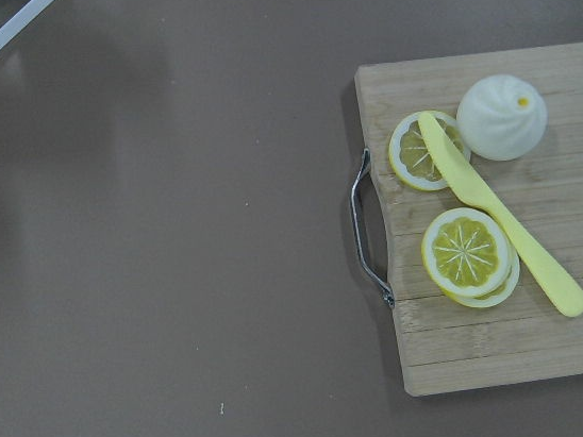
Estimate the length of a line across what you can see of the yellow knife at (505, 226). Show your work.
True span ≈ 16.8 cm
Endpoints: (419, 126), (580, 313)
Span in pixels = √((580 − 419)² + (313 − 126)²) = 247 px
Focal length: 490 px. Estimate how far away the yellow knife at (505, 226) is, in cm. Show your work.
Distance = focal length × true span / span in pixels = 490 × 16.8 / 247 = 33.3 cm
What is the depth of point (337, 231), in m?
0.36
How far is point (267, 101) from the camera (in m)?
0.37
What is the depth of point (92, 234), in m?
0.35
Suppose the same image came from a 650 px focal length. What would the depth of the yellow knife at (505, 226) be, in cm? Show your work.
Distance = focal length × true span / span in pixels = 650 × 16.8 / 247 = 44.2 cm
